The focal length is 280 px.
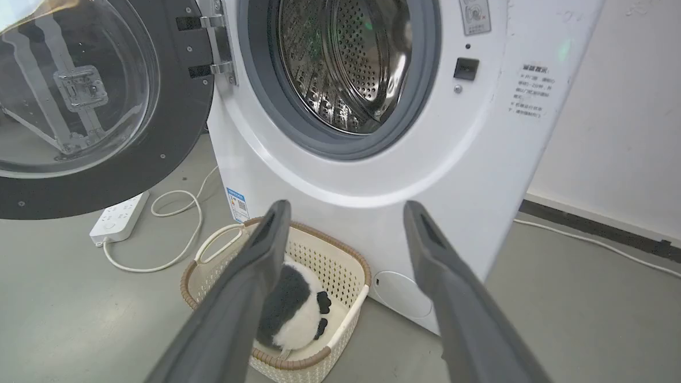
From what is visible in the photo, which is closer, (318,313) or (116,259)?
(318,313)

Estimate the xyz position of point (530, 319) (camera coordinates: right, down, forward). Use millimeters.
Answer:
(393, 265, 576)

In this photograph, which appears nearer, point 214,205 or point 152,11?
point 152,11

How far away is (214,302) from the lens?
2.73 inches

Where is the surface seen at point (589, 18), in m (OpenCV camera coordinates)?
(0.200, -0.139, 0.219)

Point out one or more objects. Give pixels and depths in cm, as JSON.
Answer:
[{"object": "round cap", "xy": [398, 293], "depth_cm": 52.2}, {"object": "printed panel", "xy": [533, 92], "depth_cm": 26.5}]

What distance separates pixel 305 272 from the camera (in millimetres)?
522

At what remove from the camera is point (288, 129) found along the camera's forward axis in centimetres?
51.2

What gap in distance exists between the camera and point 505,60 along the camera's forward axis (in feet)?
0.871

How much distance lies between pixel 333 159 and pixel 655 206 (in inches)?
31.75

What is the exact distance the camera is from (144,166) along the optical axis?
48.9 cm

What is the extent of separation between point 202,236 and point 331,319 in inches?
17.48

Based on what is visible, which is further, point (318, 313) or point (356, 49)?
point (356, 49)

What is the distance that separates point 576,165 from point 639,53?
27.5cm

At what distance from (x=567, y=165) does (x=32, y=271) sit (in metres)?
1.401

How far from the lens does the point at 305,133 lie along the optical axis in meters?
0.504

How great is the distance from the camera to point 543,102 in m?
0.263

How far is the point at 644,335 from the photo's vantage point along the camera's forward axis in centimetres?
53.6
